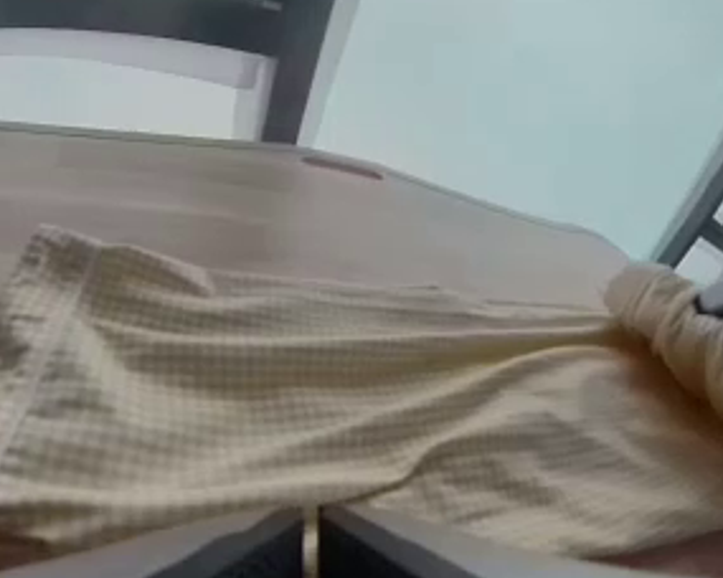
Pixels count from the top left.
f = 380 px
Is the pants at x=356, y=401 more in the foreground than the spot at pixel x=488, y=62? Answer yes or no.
Yes.

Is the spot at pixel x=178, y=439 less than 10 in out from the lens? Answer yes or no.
Yes.

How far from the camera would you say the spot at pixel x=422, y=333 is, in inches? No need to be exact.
That's 11 in.

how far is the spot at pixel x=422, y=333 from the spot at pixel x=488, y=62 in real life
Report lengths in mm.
Close to 870 mm.

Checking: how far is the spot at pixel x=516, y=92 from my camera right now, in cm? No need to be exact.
That's 93 cm.

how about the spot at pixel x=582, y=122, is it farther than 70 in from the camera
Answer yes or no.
No.

